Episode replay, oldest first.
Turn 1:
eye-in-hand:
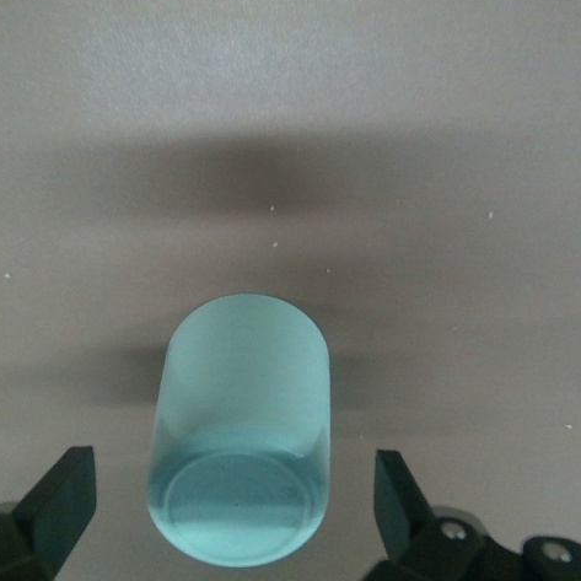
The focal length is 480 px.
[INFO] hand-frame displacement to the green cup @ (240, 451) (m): 0.002 to the right, then 0.018 up, then 0.030 back
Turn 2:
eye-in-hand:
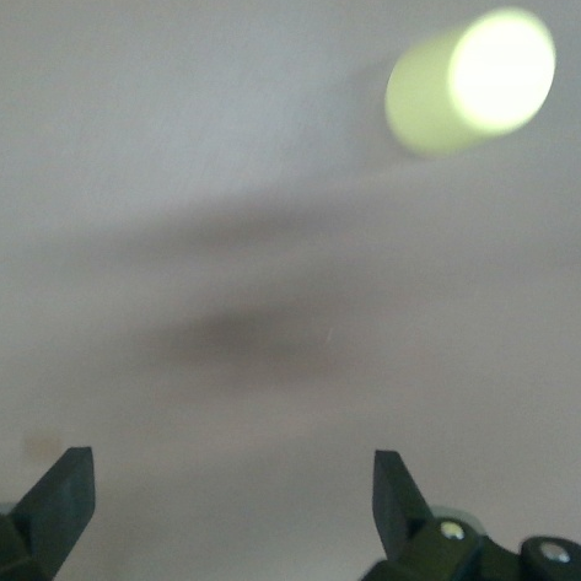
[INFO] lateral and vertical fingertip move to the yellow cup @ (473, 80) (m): 0.118 to the right, then 0.158 up
